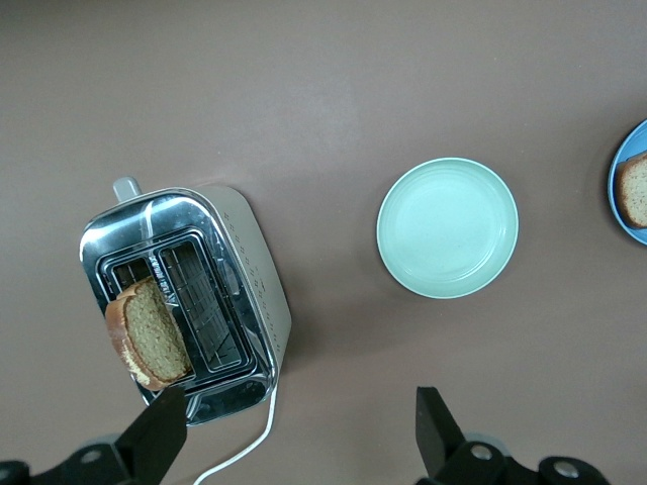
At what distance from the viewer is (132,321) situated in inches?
14.48

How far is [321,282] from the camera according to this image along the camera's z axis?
0.582 meters

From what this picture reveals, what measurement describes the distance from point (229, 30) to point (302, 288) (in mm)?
369

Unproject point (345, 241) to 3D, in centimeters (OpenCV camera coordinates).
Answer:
(2.7, -0.7, 57.1)

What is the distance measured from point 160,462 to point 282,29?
0.533 m

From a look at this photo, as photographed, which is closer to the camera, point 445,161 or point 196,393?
point 196,393

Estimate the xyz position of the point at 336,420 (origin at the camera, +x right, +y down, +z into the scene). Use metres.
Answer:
(0.015, 0.277, 0.621)

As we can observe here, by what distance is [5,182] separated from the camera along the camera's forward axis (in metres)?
0.555

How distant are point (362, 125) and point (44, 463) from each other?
2.397ft

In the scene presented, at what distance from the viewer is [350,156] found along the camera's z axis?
0.550m

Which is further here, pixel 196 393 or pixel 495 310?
pixel 495 310

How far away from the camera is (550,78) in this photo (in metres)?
0.532

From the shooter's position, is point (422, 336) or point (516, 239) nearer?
point (516, 239)

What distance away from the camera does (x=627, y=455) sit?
0.632 metres

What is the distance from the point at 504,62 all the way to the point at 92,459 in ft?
1.992

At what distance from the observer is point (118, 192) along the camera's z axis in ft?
1.403

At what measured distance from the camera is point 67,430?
622 mm

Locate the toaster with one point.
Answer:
(253, 273)
